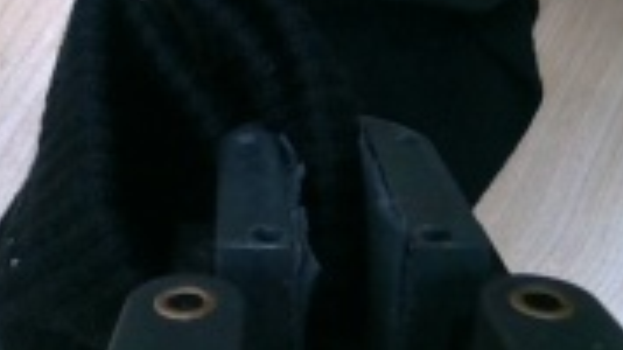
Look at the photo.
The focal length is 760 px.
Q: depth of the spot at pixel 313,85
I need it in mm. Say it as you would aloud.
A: ninety-three millimetres
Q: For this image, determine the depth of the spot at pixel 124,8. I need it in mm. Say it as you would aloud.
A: ninety-eight millimetres
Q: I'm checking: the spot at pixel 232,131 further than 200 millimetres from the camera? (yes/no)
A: no
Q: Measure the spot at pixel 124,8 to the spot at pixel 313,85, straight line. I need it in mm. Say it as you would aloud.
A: twenty-seven millimetres
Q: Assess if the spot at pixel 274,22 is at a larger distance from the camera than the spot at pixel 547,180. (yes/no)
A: no
